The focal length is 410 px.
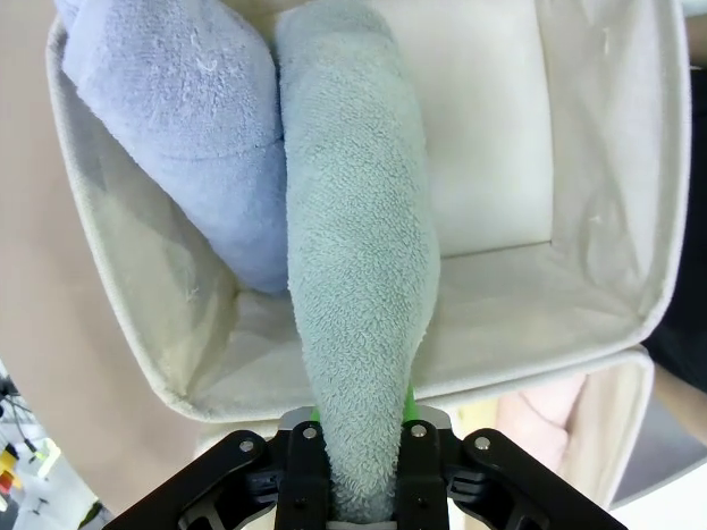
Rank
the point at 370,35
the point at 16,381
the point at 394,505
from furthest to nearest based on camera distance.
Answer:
1. the point at 16,381
2. the point at 370,35
3. the point at 394,505

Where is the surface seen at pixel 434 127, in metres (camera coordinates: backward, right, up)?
(-0.271, 0.055, 0.095)

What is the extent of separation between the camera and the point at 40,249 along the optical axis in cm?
29.8

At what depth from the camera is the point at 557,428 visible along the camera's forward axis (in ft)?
0.974

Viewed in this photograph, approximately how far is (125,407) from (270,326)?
0.237 m

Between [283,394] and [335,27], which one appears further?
[283,394]

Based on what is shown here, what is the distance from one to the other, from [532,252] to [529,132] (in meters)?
0.092

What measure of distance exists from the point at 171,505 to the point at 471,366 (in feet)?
0.524

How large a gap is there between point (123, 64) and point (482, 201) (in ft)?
0.832

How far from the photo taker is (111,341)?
0.336 metres

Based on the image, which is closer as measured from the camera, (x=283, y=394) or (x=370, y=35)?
(x=370, y=35)

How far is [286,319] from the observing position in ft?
0.908

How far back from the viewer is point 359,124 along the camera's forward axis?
0.135 metres

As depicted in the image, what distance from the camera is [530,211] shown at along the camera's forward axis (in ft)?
0.969

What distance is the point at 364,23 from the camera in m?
0.162

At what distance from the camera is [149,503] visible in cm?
7.5

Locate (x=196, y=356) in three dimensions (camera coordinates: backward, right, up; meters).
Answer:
(-0.221, -0.090, -0.052)

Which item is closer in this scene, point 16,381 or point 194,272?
point 194,272

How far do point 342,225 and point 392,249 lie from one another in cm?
1.6

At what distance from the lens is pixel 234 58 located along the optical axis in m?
0.142

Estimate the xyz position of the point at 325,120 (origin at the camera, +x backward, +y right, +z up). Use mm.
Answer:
(-138, -10, 50)

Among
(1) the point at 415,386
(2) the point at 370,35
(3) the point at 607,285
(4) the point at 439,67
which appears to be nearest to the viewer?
(2) the point at 370,35

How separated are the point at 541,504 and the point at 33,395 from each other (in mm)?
524
